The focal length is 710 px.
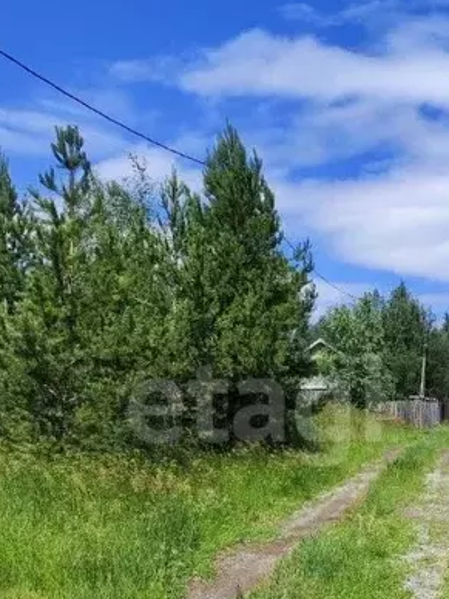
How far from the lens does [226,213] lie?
19797mm

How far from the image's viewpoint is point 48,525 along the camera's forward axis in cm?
882

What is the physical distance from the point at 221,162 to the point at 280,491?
1010 centimetres

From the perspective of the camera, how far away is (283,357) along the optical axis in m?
18.4

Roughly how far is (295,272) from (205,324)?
3412mm

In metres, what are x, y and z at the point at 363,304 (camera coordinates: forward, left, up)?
(47.86, -9.32, -0.42)

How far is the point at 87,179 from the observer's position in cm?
1323

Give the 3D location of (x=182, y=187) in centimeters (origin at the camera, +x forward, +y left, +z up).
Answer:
(2250, 124, 330)

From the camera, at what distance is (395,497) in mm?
12888

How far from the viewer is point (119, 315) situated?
1306 centimetres

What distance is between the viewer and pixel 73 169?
13.1 metres

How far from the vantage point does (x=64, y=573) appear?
7.27 metres

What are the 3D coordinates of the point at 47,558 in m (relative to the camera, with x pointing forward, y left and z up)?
(7.58, 1.95, -2.83)

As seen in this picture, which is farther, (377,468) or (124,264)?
(377,468)

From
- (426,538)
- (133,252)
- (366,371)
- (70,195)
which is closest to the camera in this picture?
(426,538)

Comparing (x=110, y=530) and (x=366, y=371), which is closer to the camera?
(x=110, y=530)

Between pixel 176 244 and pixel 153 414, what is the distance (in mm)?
7972

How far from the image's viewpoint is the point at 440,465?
64.0ft

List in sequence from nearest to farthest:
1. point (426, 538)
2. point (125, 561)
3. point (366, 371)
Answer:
1. point (125, 561)
2. point (426, 538)
3. point (366, 371)

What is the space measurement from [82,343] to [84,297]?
802mm

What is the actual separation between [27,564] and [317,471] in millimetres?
9464

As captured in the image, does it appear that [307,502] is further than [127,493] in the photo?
Yes

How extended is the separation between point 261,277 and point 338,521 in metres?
9.25
